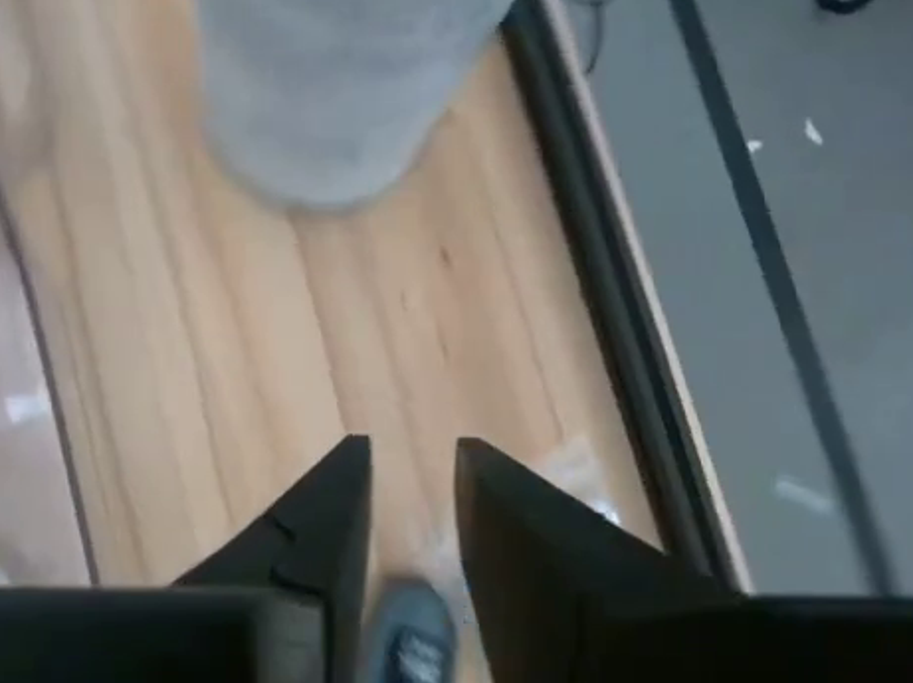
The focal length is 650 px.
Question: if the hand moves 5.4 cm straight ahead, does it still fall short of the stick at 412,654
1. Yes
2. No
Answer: 1. Yes

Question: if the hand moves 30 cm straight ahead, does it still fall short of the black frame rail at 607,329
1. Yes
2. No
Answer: 2. No

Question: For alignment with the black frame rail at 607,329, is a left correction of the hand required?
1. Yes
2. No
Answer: 2. No

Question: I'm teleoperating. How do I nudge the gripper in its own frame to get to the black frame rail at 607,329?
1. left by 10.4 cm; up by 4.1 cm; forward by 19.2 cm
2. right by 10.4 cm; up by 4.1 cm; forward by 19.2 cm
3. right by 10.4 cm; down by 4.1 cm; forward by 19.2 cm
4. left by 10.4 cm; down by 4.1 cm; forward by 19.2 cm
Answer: 3. right by 10.4 cm; down by 4.1 cm; forward by 19.2 cm

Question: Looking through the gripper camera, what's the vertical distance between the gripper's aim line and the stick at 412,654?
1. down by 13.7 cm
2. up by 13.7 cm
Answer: 1. down by 13.7 cm

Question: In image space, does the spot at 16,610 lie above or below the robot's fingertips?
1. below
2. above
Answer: 1. below

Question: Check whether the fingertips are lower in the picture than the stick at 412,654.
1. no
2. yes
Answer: 1. no

